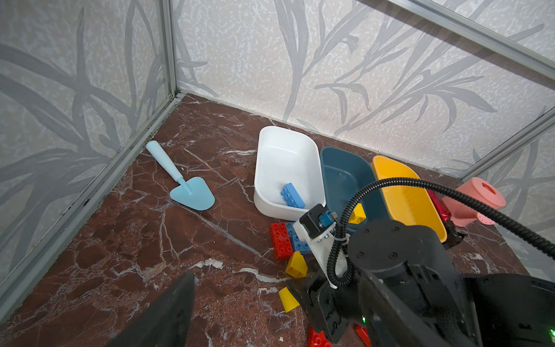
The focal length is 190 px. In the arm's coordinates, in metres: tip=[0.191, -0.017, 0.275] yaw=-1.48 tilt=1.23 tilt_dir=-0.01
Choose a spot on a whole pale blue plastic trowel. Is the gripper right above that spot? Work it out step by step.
Whole pale blue plastic trowel: pixel (193, 194)
Going straight down, the gripper lands at: (222, 341)
Offset right in the picture ≈ -0.098 m
Offset up in the picture ≈ 0.224 m
Picture right, in the arm's axes = (cos(yaw), sin(yaw)) = (cos(-1.48), sin(-1.48)) = (0.091, -0.996)
Picture up, in the arm's axes = (-sin(yaw), cos(yaw)) = (0.996, 0.091)
Move = offset right × picture right + offset up × picture up = -0.098 × (0.091, -0.996) + 0.224 × (0.996, 0.091) = (0.214, 0.118) m
Target = tip + move = (0.191, -0.017) + (0.214, 0.118) = (0.405, 0.101) m
Distance to move = √(0.214² + 0.118²) = 0.244 m
Lined up (within 0.02 m)? 0.244 ≥ 0.02, so no
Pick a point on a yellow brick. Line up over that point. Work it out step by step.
Yellow brick: pixel (290, 302)
Going straight down, the gripper lands at: (222, 341)
Offset right in the picture ≈ 0.103 m
Offset up in the picture ≈ 0.047 m
Picture right, in the arm's axes = (cos(yaw), sin(yaw)) = (cos(-1.48), sin(-1.48)) = (0.091, -0.996)
Picture up, in the arm's axes = (-sin(yaw), cos(yaw)) = (0.996, 0.091)
Move = offset right × picture right + offset up × picture up = 0.103 × (0.091, -0.996) + 0.047 × (0.996, 0.091) = (0.056, -0.098) m
Target = tip + move = (0.191, -0.017) + (0.056, -0.098) = (0.247, -0.115) m
Distance to move = √(0.056² + (-0.098)²) = 0.113 m
Lined up already (within 0.02 m)? 0.113 ≥ 0.02, so no
